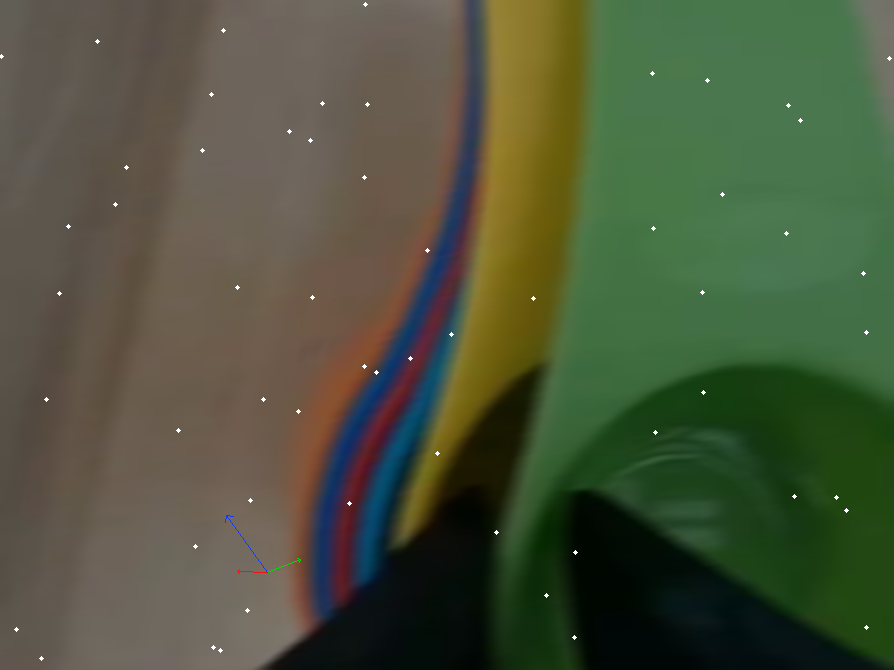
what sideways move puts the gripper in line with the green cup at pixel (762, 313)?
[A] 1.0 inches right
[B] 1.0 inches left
A
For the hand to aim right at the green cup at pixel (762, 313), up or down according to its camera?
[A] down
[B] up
B
